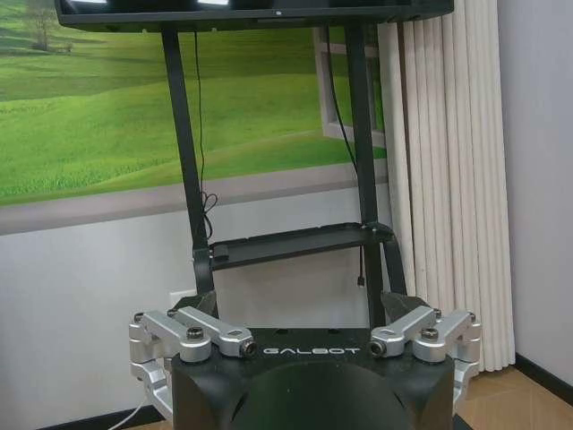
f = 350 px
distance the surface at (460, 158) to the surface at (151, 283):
103.8 cm
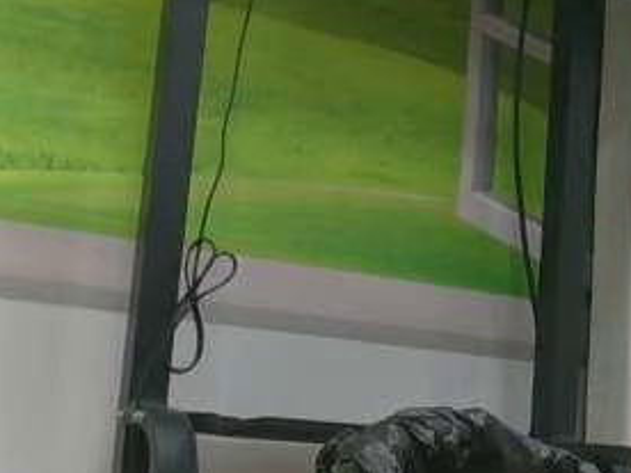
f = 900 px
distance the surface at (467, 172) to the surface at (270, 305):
33.7 cm
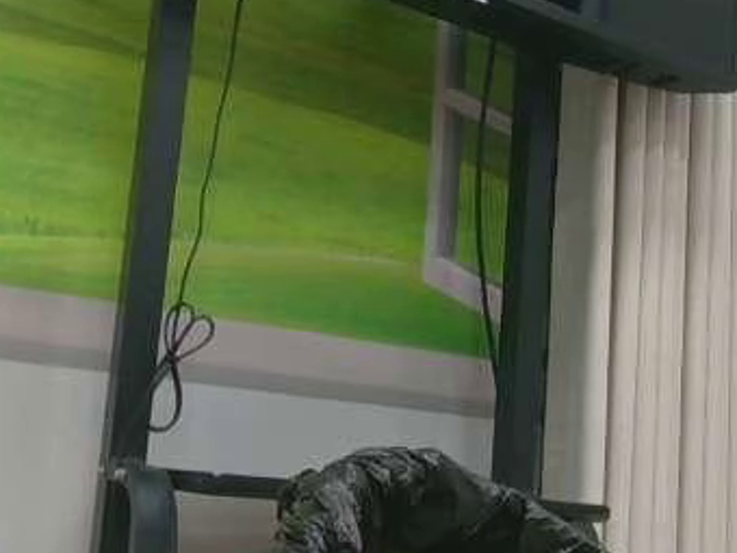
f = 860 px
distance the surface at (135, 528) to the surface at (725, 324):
91.3 cm
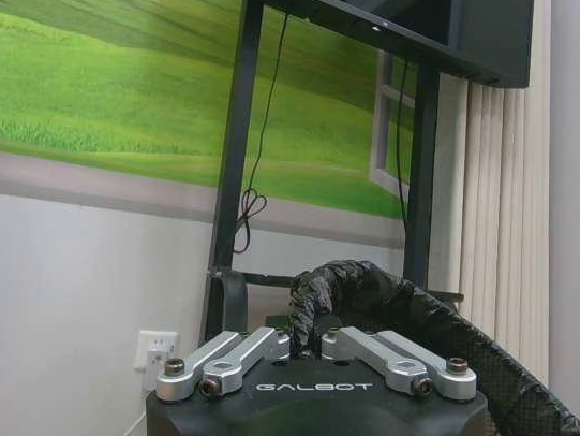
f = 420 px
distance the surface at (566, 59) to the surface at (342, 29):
80.5 cm
